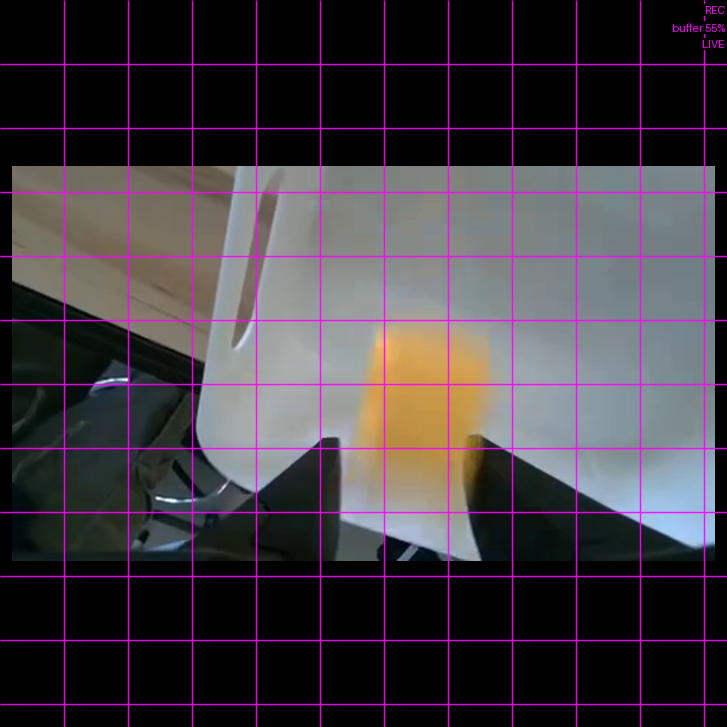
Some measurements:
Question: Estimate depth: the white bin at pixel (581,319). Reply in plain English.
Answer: 19.1 cm.

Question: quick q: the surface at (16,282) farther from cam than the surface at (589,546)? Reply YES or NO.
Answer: YES.

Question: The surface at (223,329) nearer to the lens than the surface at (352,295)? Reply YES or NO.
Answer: YES.

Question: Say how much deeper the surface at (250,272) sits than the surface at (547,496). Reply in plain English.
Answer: Depth difference is 12.6 cm.

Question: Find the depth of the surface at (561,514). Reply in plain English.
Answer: About 6.7 cm.

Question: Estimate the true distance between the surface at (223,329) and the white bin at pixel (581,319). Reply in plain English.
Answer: The distance is about 14.4 cm.

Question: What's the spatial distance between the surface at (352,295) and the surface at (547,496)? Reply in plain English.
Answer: 14.0 cm

